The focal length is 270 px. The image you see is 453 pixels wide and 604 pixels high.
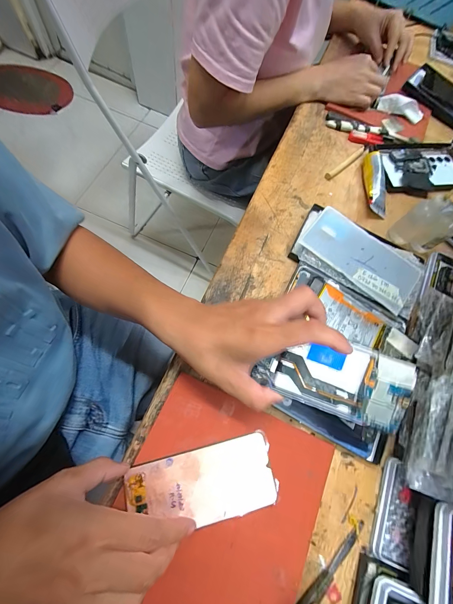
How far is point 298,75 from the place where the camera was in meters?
0.470

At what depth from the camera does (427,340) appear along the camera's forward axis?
0.331m

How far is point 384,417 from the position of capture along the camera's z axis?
26.8 cm

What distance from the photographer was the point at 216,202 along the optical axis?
77.3 cm

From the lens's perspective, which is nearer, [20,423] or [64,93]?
[20,423]

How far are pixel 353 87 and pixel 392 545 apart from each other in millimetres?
658

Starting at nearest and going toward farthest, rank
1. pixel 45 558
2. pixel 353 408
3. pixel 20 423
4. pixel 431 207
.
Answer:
pixel 45 558, pixel 353 408, pixel 20 423, pixel 431 207

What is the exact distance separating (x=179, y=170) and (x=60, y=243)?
557 mm

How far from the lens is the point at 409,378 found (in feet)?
0.872

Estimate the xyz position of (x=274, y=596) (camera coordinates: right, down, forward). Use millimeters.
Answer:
(47, 289, 267)

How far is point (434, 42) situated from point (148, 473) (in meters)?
0.983

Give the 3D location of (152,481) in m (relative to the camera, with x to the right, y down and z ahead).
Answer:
(-0.078, 0.188, 0.285)

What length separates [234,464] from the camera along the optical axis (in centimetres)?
29.9

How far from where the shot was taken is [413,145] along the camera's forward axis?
488 mm

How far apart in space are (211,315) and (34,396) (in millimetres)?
254

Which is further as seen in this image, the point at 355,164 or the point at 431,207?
the point at 355,164

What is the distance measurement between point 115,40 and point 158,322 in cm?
143.5

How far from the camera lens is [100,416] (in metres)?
0.446

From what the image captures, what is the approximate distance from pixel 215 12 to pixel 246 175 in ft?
1.055

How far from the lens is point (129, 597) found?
21.4 centimetres

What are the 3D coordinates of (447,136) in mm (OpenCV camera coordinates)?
(420, -314, 517)

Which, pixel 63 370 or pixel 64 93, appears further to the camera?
pixel 64 93

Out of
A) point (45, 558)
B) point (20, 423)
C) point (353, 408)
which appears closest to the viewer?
point (45, 558)
